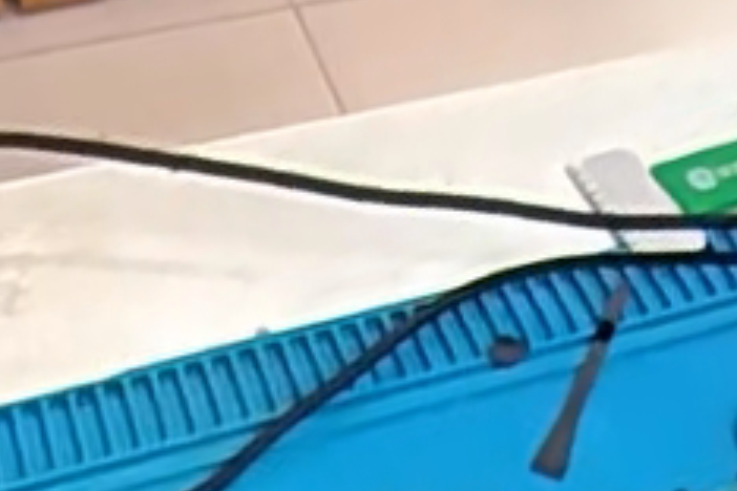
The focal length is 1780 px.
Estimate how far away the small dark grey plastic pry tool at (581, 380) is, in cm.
43.1
